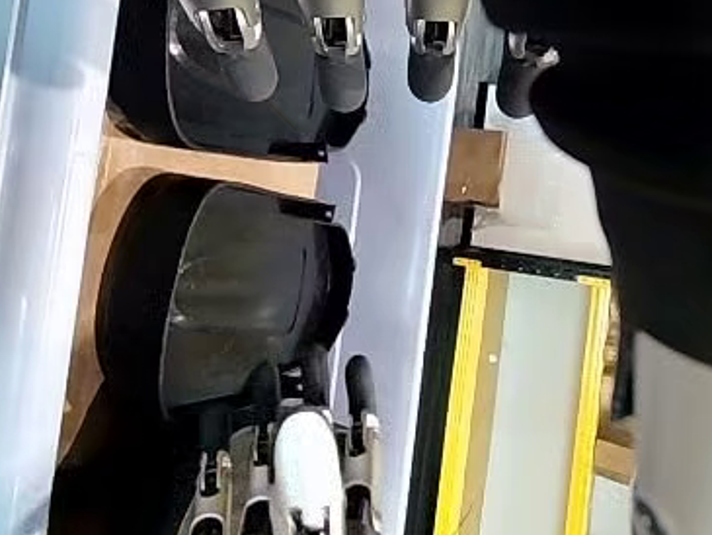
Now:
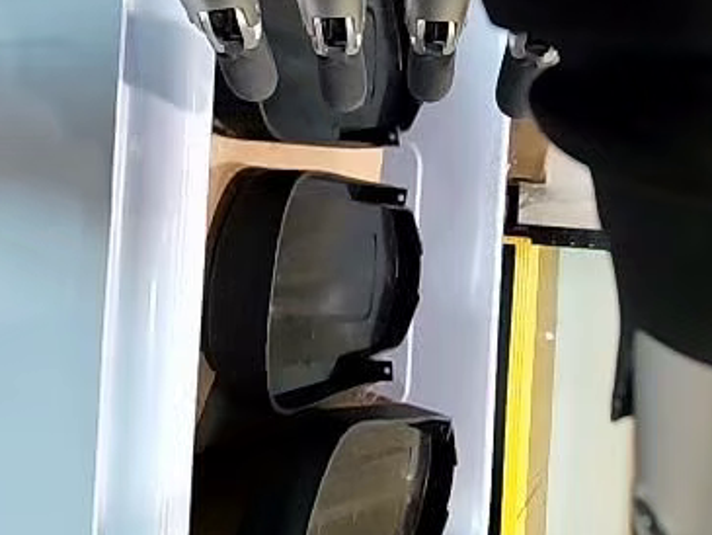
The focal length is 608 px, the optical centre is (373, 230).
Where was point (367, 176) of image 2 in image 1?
[296, 190]
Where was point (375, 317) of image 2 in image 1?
[299, 332]
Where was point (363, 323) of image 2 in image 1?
[285, 337]
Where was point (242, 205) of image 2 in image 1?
[151, 211]
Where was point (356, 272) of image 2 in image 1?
[279, 285]
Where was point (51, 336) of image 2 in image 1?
out of view
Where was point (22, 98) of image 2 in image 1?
out of view
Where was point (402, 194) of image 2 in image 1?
[330, 210]
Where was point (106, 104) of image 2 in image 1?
out of view
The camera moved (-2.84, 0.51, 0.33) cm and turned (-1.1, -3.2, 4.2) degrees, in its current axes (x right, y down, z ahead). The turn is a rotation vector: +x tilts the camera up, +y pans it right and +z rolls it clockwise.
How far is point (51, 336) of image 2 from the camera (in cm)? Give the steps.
In image 1: out of view, so can't triangulate
Depth by eye ~ 23.3 cm
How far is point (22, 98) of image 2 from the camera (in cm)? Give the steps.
In image 1: out of view, so can't triangulate
Depth by eye ~ 24.6 cm
